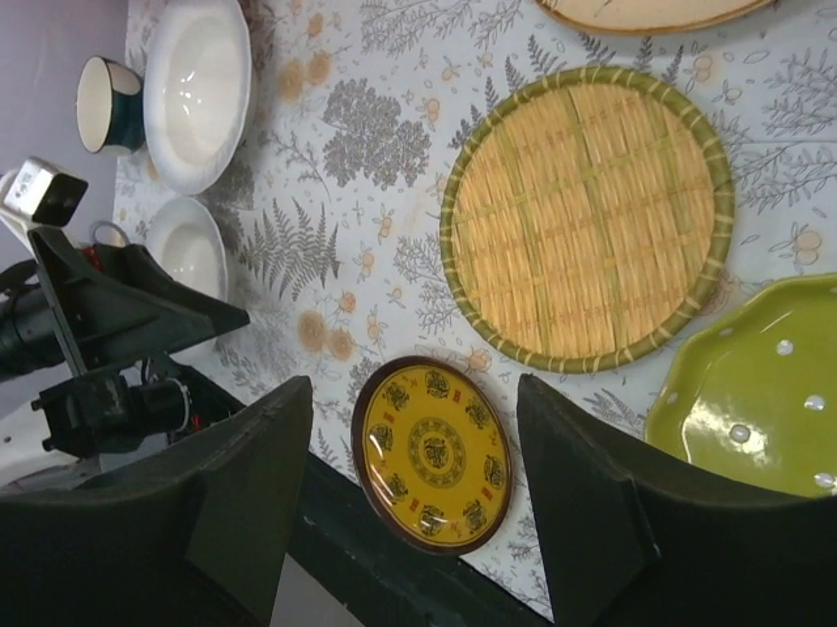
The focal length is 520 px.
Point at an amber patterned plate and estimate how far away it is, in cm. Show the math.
Location: (428, 438)
Endpoints: (407, 358), (456, 554)
Apparent span = √((456 − 407)² + (554 − 358)²) = 202 px
Real span ≈ 14.8 cm
Depth = focal length × real span / apparent span = 520 × 14.8 / 202 = 38.1 cm
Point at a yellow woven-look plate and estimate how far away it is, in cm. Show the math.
Location: (585, 231)
Endpoints: (587, 68), (587, 371)
Apparent span = 371 − 68 = 303 px
Real span ≈ 17.3 cm
Depth = focal length × real span / apparent span = 520 × 17.3 / 303 = 29.7 cm
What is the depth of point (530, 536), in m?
0.355
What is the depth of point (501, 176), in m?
0.338
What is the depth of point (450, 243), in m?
0.358
